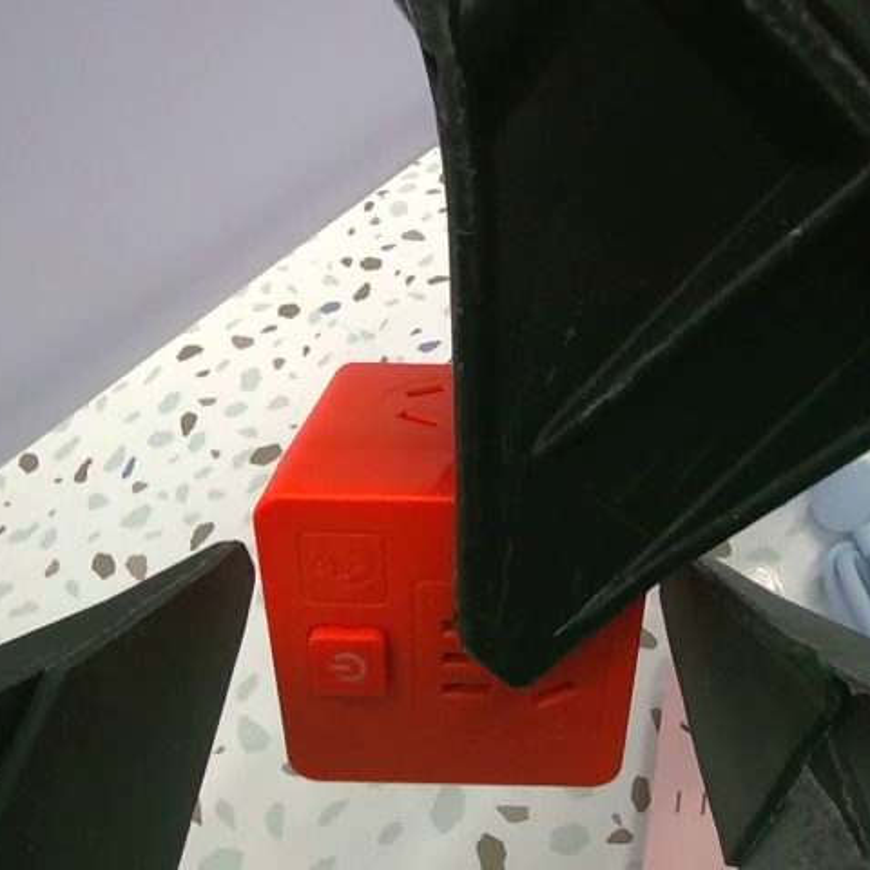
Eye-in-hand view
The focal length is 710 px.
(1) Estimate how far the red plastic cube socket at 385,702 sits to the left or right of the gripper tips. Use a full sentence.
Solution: The horizontal offset in the image from the tool tip to the red plastic cube socket at 385,702 is 0.9 centimetres left.
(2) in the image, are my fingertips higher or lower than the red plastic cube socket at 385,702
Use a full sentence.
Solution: The fingertips are higher in the image.
